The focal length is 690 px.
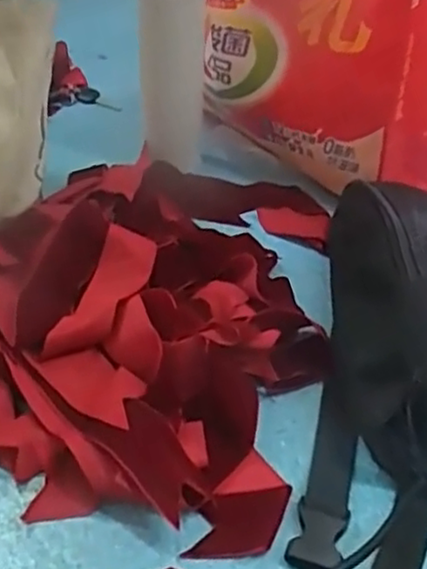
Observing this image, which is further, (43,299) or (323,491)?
(43,299)

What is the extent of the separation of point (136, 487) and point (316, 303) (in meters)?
0.23

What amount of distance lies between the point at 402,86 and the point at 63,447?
15.64 inches

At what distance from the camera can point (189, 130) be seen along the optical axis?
2.823ft

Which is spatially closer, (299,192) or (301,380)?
(301,380)

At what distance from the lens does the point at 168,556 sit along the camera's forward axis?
1.285 feet

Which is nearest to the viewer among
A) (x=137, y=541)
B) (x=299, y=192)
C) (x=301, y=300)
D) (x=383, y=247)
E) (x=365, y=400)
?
(x=137, y=541)

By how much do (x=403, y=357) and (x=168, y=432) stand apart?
0.493 ft

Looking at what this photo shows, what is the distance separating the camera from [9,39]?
52.5 centimetres

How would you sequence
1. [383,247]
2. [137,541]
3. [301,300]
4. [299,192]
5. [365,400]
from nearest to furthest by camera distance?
[137,541] → [365,400] → [383,247] → [301,300] → [299,192]

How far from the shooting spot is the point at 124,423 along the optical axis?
1.380 ft

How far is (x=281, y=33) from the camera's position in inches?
23.75

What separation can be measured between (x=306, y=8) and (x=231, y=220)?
0.660 ft

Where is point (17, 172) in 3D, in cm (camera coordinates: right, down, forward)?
(-16.0, -9.2, 55.1)

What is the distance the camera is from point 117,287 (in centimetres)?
49.5

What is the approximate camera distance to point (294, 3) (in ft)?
1.90

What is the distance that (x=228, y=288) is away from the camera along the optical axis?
52.4 centimetres

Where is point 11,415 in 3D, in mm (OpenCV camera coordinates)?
(-128, 82, 444)

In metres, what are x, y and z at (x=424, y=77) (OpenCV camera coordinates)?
(0.184, -0.180, 0.592)

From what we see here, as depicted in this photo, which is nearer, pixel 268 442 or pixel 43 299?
pixel 268 442

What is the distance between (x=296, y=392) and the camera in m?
0.49

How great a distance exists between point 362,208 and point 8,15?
1.063ft

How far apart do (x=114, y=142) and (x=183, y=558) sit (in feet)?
1.82
